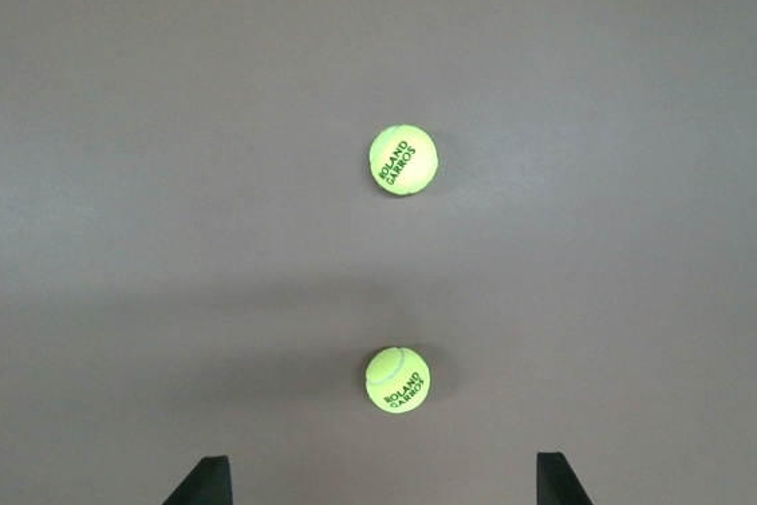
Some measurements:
fingertips to the tennis ball near (395, 375), forward component along the approach axis only?
A) 4.5 in
B) 6.5 in
C) 9.4 in
D) 13.6 in
Answer:
D
